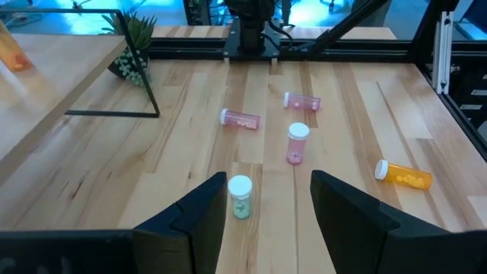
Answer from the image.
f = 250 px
In the end effector's own frame, reaching the orange bottle seen at <14, 59> takes a move of 0.270m to the left, 0.046m up and 0.189m forward.
From the fingertips, the distance to the pink bottle seen at <232, 118> comes to 0.304m.
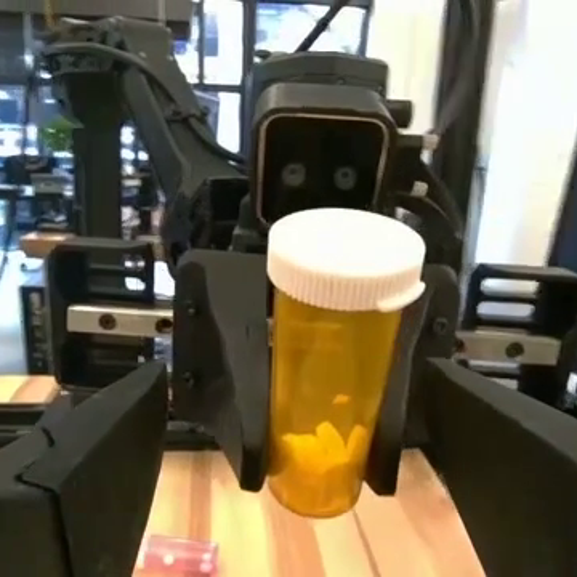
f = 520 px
In the end effector's own frame, reaching the orange medicine bottle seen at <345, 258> takes a move of 0.006m to the right, 0.032m up and 0.017m back.
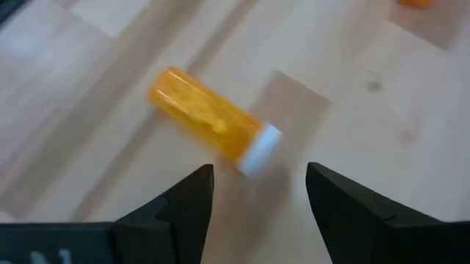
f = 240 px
In the end effector's own frame, reaching the white cap seen at <261, 147> takes a move of 0.001m to the right, 0.010m up and 0.007m forward.
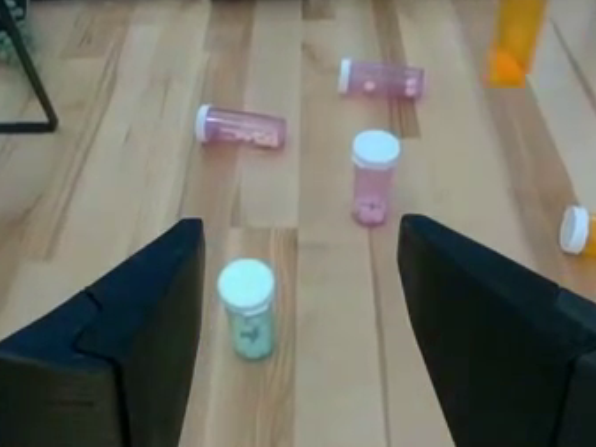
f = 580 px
In the end effector's own frame, reaching the white cap seen at <248, 276> takes a move of 0.011m to the left, 0.096m down and 0.137m forward.
